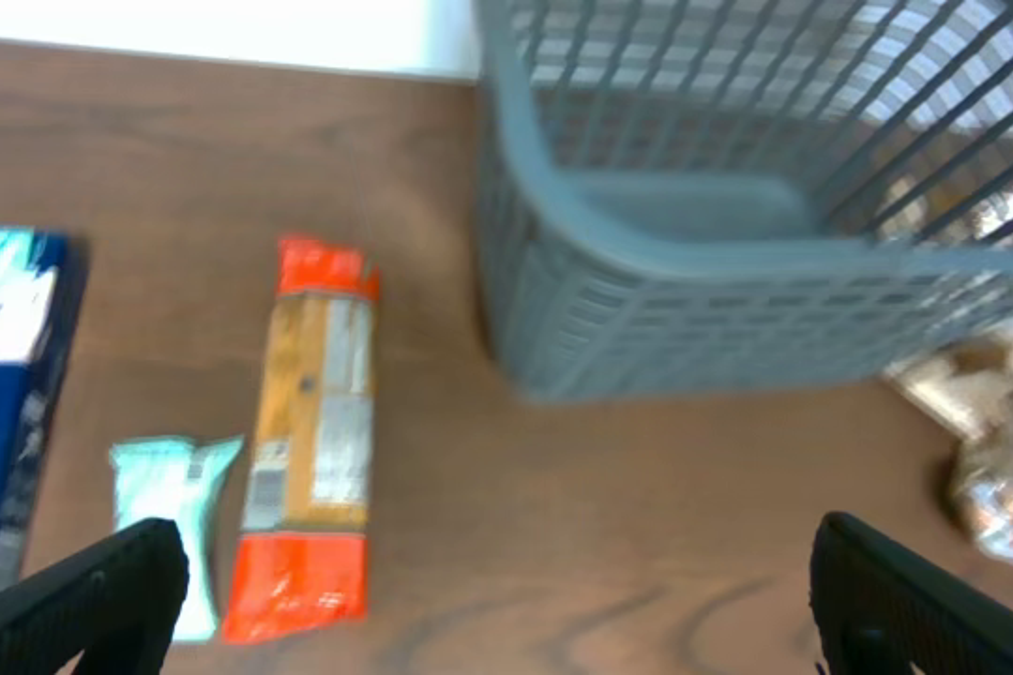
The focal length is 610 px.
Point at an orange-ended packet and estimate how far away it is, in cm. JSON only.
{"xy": [301, 555], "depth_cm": 39.8}
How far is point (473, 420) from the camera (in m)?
0.493
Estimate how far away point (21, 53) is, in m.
0.587
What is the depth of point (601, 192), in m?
0.599
